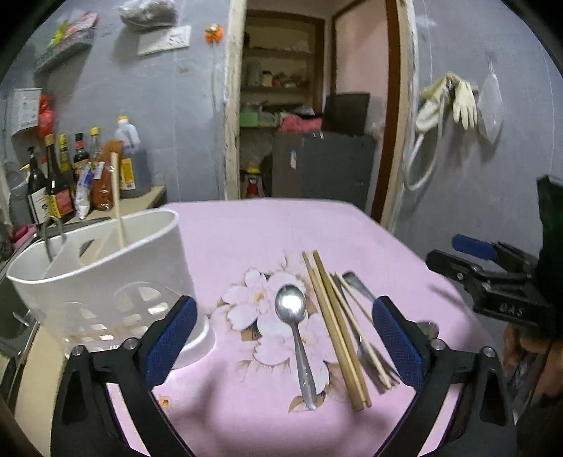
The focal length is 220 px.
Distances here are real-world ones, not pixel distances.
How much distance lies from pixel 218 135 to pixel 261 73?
1.448 metres

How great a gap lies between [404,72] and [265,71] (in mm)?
1388

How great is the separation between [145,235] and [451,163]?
990 millimetres

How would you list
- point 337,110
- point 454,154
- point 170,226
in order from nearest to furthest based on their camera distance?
point 170,226 < point 454,154 < point 337,110

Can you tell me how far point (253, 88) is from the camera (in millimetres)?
1557

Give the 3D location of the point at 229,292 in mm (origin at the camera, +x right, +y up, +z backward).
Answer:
(-64, -67, -251)

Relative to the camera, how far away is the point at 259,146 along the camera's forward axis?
1.846 m

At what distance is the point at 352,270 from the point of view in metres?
0.298

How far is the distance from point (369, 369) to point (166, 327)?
18.1cm

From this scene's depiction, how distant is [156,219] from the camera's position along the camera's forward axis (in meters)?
0.151

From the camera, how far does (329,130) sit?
141.3 cm

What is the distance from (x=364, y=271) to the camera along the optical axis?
0.968ft

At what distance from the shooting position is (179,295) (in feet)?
0.464

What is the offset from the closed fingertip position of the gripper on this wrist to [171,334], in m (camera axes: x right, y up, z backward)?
(-0.047, -0.006, 0.054)

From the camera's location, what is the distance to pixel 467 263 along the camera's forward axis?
12.6 centimetres

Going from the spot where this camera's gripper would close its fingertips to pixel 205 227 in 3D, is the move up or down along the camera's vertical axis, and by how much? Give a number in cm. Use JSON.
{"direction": "up", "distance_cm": 5.3}

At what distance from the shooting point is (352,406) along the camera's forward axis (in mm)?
133

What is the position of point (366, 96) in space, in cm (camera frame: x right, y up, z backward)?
(48.8, 82.5, -100.3)

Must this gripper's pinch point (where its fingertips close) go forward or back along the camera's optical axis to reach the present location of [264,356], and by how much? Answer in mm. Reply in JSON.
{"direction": "forward", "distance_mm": 47}

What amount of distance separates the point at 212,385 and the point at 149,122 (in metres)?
0.706

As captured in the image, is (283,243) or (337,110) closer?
(283,243)

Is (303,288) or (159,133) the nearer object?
(303,288)

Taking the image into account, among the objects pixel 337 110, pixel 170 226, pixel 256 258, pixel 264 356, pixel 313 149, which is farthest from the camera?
pixel 337 110

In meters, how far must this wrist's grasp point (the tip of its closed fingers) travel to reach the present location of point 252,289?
0.134

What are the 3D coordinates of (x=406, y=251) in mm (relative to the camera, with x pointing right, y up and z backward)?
(222, -25, -343)

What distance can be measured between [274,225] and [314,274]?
0.142 metres
